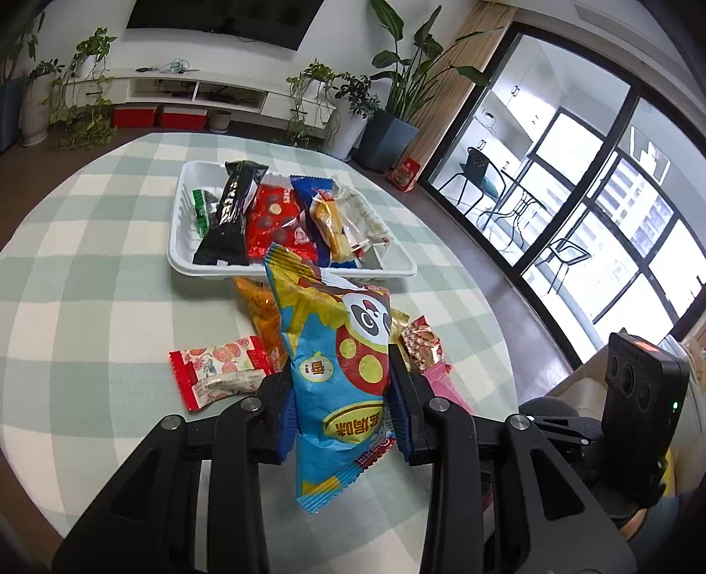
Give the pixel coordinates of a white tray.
<212, 267>
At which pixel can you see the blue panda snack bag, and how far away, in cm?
<340, 353>, 9.1cm
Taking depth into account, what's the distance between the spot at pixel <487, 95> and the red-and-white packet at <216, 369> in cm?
roughly 329.2cm
